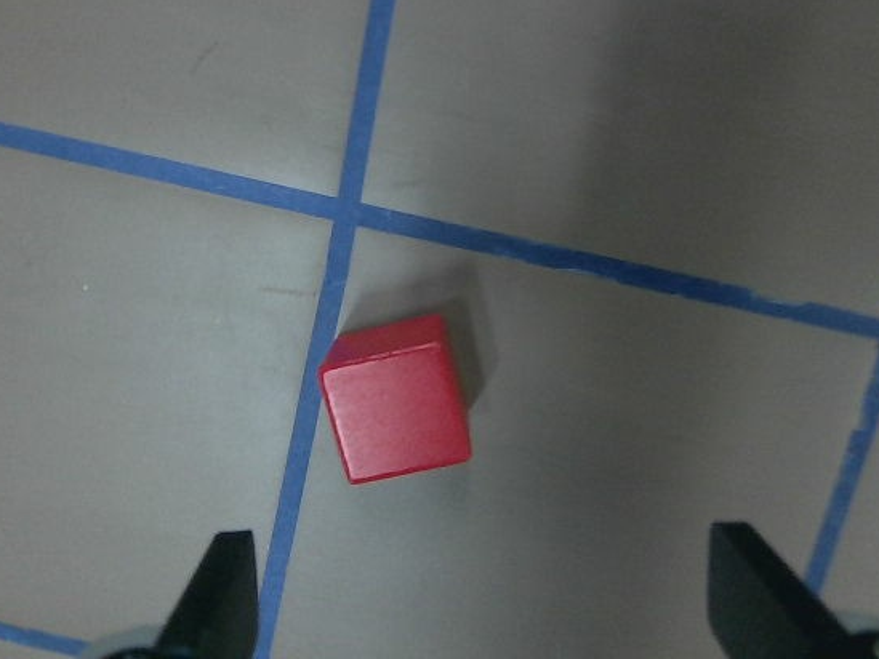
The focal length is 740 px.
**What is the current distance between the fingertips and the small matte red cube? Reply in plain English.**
The distance from the fingertips to the small matte red cube is 4.8 in.

